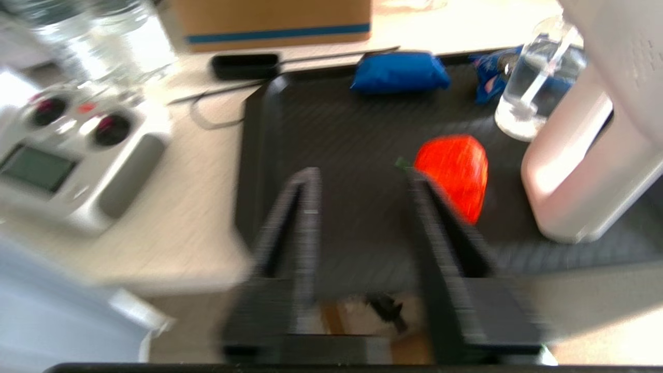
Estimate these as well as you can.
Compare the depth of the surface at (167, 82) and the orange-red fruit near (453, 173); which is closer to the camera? the orange-red fruit near (453, 173)
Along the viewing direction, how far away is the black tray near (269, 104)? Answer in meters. about 0.399 m
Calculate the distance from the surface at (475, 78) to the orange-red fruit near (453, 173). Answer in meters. about 0.224 m
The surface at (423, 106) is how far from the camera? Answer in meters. about 0.406 m
